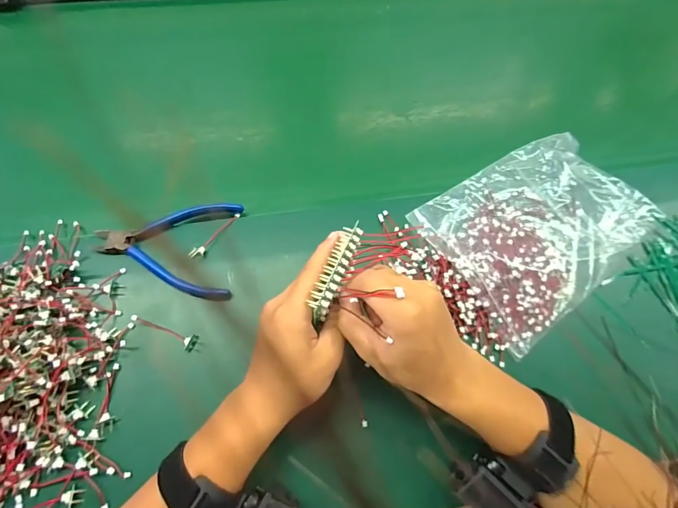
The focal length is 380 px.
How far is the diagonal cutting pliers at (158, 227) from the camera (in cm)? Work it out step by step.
Edges: (97, 251), (243, 208)
Physical size parallel to the image plane ≈ 15.1 cm
Apparent size = √((243 - 97)² + (251 - 208)²) = 152 px
Depth = focal length × physical size / apparent size = 380 × 15.1 / 152 = 37.8 cm
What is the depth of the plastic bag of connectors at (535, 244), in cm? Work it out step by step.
Edges: (491, 335), (661, 211)
Physical size parallel to the image plane ≈ 22.3 cm
Apparent size = √((661 - 491)² + (335 - 211)²) = 210 px
Depth = focal length × physical size / apparent size = 380 × 22.3 / 210 = 40.4 cm
